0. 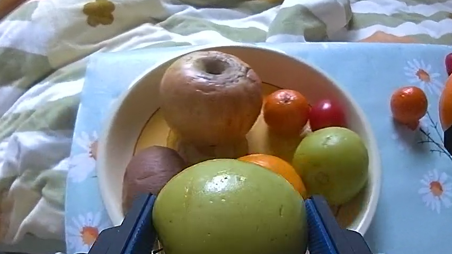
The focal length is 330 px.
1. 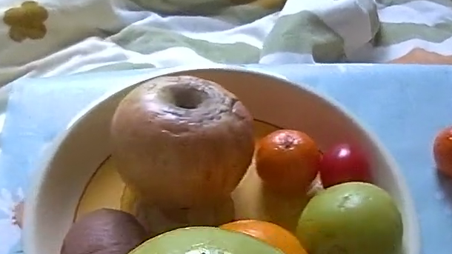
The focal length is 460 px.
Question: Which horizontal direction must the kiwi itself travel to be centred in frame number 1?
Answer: right

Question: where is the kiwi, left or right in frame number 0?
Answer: left

